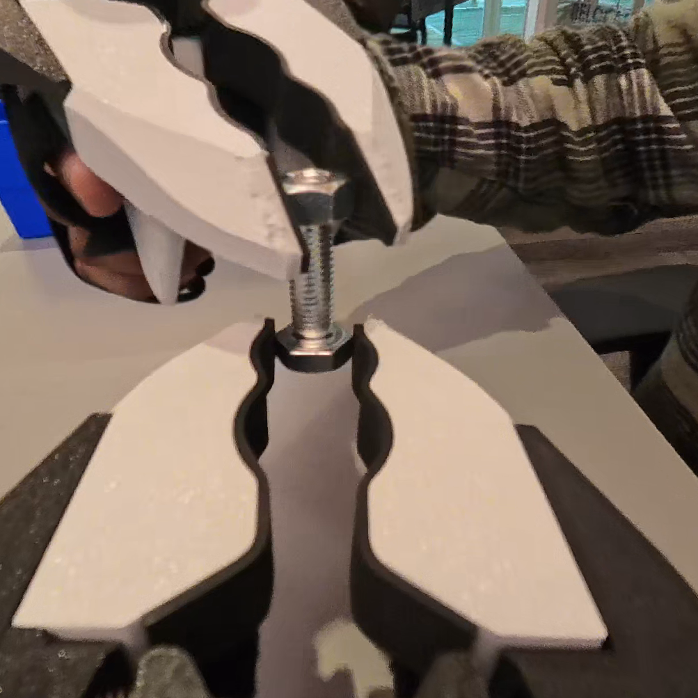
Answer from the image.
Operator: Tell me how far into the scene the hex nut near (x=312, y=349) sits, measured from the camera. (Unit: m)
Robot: Around 0.126 metres.
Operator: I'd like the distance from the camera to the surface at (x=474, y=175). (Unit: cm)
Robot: Around 31.2 centimetres.
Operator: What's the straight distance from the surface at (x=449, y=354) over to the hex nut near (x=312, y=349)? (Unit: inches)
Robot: Around 8.5 inches.
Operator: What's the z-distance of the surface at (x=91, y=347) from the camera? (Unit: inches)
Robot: Around 13.9 inches.
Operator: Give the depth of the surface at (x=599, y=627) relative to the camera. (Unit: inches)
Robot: Around 2.6 inches.
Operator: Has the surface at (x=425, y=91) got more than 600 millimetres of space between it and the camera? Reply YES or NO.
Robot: NO.
